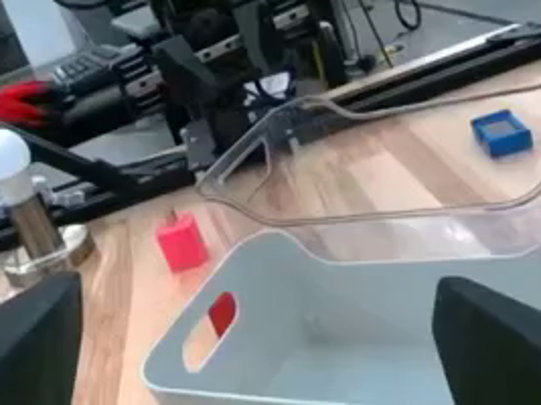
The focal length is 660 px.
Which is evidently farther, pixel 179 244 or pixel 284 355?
pixel 179 244

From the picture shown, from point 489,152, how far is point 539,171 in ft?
0.193

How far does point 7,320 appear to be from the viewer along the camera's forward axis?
0.082 meters

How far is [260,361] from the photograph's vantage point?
40.6 cm

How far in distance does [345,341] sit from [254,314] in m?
0.058

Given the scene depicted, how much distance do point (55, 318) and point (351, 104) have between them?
75.2 centimetres

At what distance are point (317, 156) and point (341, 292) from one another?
339 mm

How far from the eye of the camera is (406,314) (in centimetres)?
38.4

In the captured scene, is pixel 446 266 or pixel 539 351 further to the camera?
pixel 446 266

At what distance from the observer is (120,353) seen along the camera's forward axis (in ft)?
1.574

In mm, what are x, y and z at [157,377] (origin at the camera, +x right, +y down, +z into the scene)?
(-56, 85, 315)

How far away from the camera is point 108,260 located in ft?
2.117

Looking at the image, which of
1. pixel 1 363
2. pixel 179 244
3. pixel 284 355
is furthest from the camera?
pixel 179 244

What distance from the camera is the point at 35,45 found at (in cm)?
482.2

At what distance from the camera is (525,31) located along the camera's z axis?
0.809 meters

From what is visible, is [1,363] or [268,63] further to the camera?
[268,63]

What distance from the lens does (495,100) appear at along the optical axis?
2.312ft

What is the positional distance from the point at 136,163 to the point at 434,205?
0.444m

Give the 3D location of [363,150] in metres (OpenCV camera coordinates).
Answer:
(0.094, -0.054, 0.695)

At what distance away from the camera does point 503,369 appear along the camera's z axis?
9.0 centimetres

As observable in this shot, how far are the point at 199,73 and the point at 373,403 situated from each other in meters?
0.327

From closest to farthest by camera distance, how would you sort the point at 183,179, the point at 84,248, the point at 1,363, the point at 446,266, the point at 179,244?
the point at 1,363 → the point at 446,266 → the point at 179,244 → the point at 84,248 → the point at 183,179

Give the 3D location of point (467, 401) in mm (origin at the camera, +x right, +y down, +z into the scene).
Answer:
(28, 29, 100)
